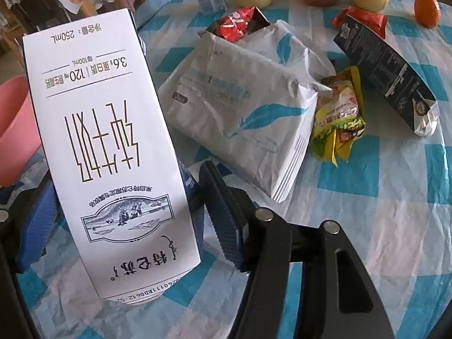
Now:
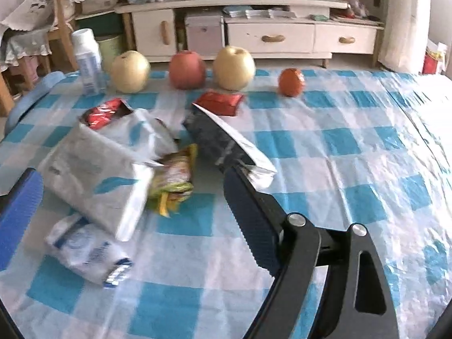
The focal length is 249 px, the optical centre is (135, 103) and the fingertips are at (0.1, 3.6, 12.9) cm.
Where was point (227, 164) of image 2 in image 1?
[400, 96]
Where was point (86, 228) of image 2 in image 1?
[227, 180]
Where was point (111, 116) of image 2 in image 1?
[245, 28]
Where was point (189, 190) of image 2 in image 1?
[361, 129]
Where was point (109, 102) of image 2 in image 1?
[242, 11]
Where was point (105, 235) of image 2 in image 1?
[253, 191]
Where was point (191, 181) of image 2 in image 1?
[361, 115]
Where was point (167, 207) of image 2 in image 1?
[336, 152]
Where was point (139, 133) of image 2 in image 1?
[289, 47]
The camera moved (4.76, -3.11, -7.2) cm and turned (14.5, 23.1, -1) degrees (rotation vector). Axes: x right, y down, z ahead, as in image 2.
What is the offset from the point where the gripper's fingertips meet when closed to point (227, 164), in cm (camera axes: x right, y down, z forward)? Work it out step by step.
Match in image 1: (400, 96)
Lens distortion: too large to triangulate
Depth: about 24.3 cm
Right of the camera: about 9.6 cm
Down from the camera: about 6.5 cm
Offset = (right, down, depth) - fingertips = (9.6, 6.5, 24.3) - (0.1, 3.6, 12.9) = (9.5, 2.9, 11.4) cm
Between the fingers? no
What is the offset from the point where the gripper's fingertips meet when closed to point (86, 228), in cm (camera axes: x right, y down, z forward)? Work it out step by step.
Match in image 1: (227, 180)
Lens distortion: too large to triangulate
Depth: about 22.6 cm
Right of the camera: about -5.0 cm
Down from the camera: about 12.7 cm
Offset = (right, down, depth) - fingertips = (-5.0, 12.7, 22.6) - (0.1, 3.6, 12.9) = (-5.1, 9.1, 9.7) cm
Between the fingers? no
